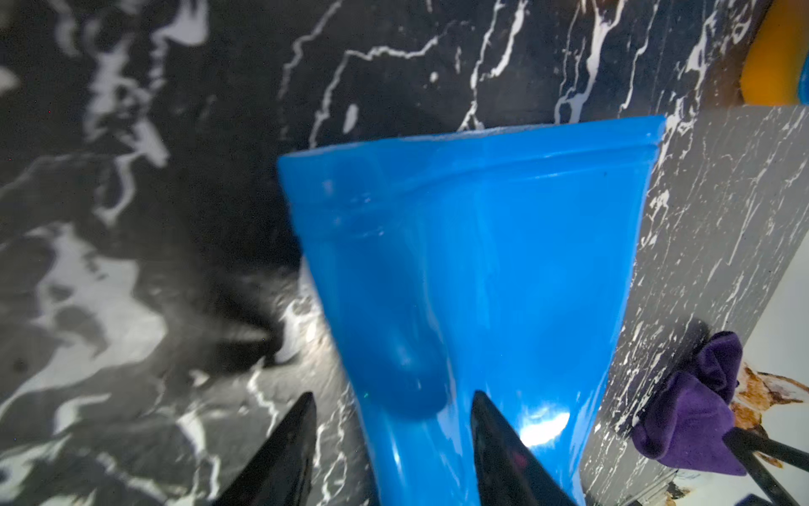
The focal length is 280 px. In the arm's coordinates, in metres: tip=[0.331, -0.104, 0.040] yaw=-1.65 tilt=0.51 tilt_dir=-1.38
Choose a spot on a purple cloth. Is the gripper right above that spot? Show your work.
Purple cloth: pixel (692, 415)
Where the gripper would land: (364, 356)
Error right in the picture ≈ 0.390 m
Error up in the picture ≈ -0.206 m
Picture right, in the arm's axes = (cos(yaw), sin(yaw)) = (cos(-1.65), sin(-1.65)) = (-0.079, -0.997)
Picture up, in the arm's axes = (-sin(yaw), cos(yaw)) = (0.997, -0.079)
Move = error right × picture right + error up × picture up = 0.390 × (-0.079, -0.997) + (-0.206) × (0.997, -0.079) = (-0.236, -0.373) m
New position = tip + move = (0.331, -0.104) + (-0.236, -0.373) = (0.095, -0.477) m
Length of the move = √((-0.236)² + (-0.373)²) = 0.441 m
Lined up (within 0.02 m)? 0.441 ≥ 0.02, so no
